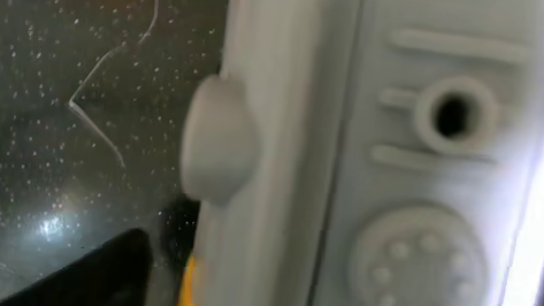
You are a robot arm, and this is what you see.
What's the distance from my viewpoint to the spot at pixel x=101, y=128?
Answer:
10.8 cm
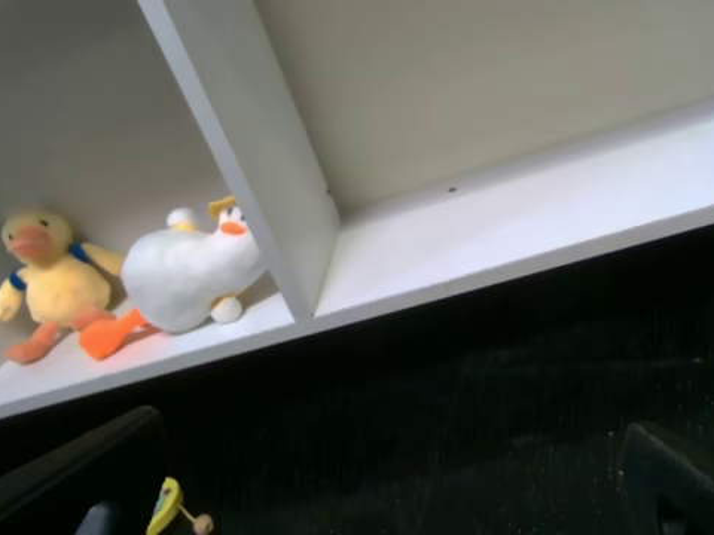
What's the distance from my viewpoint to the spot at pixel x=241, y=349?
Answer:
32.4 cm
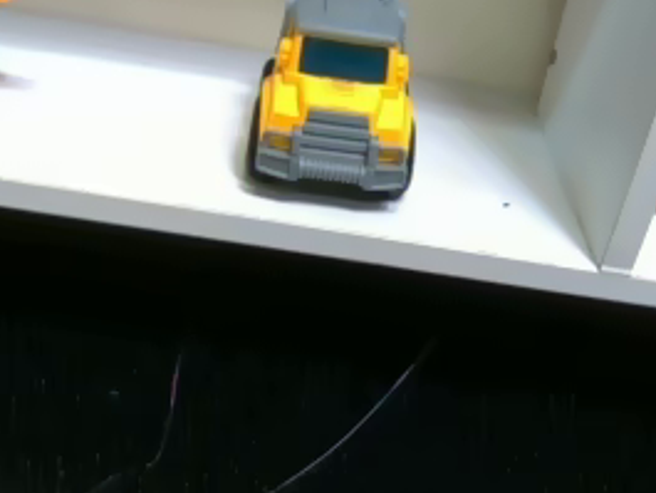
What's the distance from my viewpoint to the spot at pixel x=80, y=189?
Answer:
30.2 cm
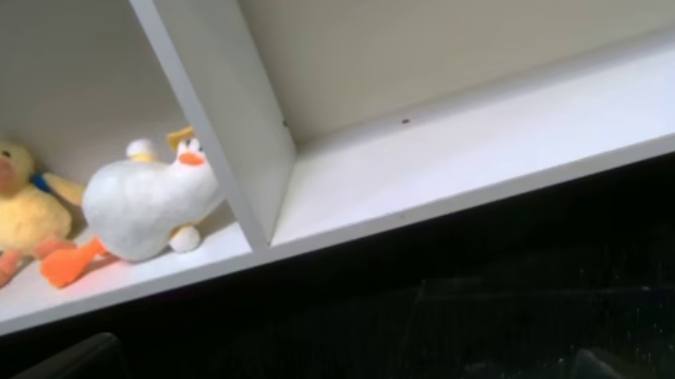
What's the distance from my viewpoint to the spot at pixel x=666, y=44?
Answer:
37.3 cm
